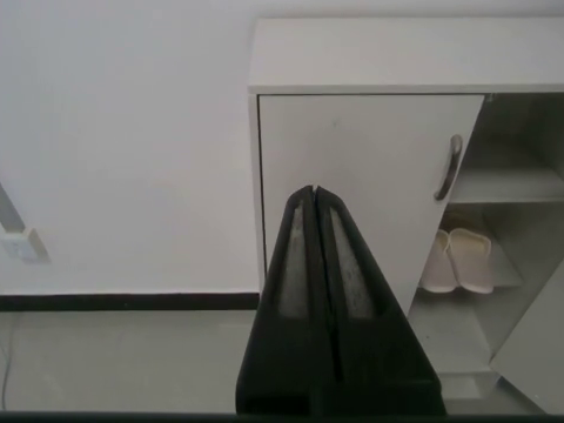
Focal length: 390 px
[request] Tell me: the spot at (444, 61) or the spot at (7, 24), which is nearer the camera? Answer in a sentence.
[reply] Comparing the spot at (444, 61) with the spot at (7, 24), the nearer to the camera is the spot at (444, 61).
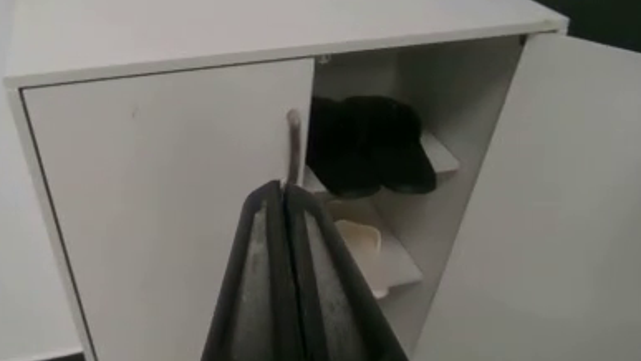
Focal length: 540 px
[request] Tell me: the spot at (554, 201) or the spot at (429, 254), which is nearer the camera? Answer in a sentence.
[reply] Comparing the spot at (554, 201) with the spot at (429, 254), the nearer to the camera is the spot at (554, 201).
